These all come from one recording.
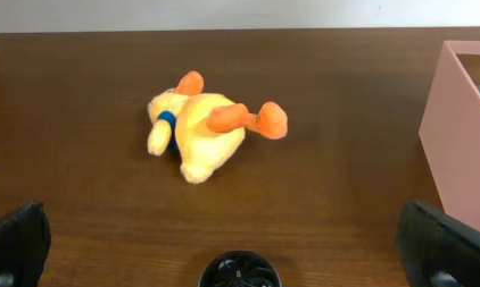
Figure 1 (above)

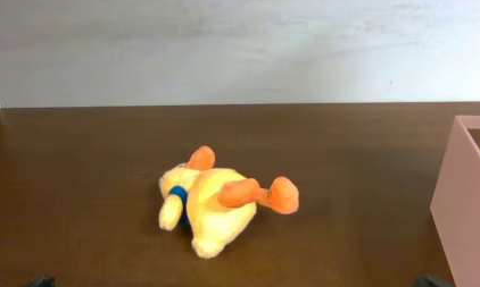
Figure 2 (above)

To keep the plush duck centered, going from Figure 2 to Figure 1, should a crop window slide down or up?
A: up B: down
A: up
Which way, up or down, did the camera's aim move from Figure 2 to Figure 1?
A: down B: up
A: down
